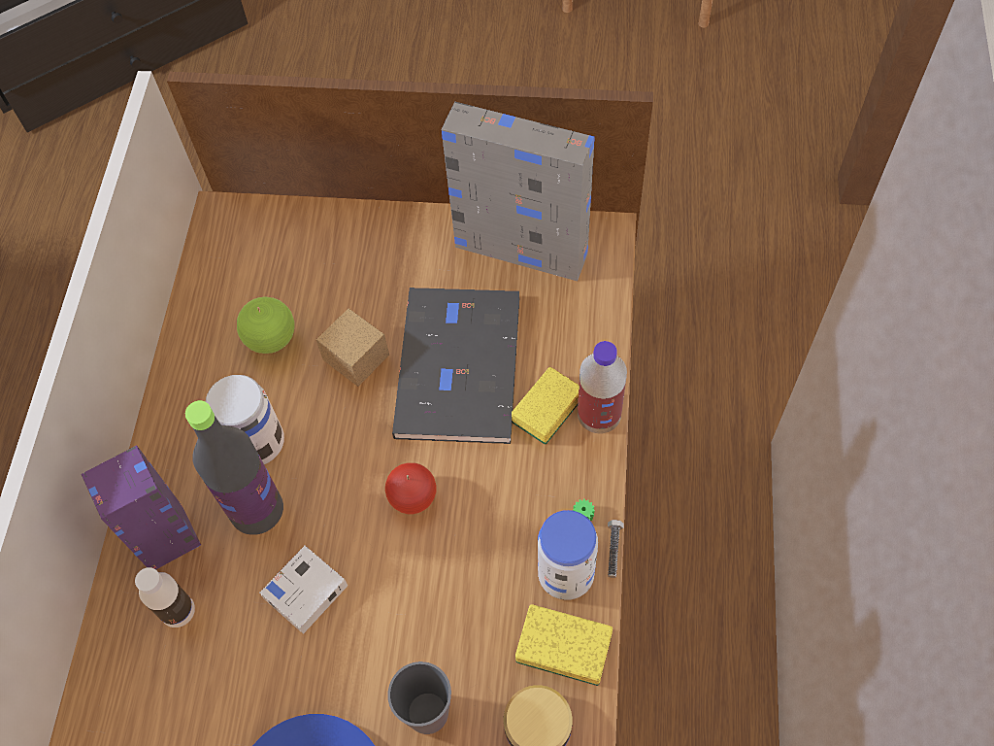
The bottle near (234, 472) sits 4.5 ft from the camera.
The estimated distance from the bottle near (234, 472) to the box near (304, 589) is 0.7 ft.
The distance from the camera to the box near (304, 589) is 4.9 ft.
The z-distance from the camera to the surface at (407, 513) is 5.0 ft.
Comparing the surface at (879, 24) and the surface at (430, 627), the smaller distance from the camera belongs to the surface at (430, 627).
